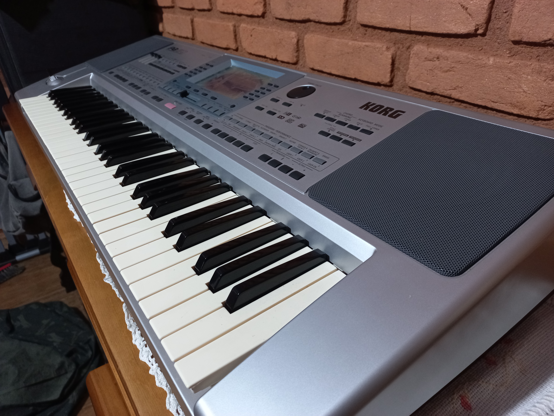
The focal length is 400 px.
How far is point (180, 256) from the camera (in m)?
0.370
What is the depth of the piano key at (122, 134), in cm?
62.2
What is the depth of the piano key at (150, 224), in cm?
42.6
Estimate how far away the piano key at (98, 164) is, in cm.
55.9
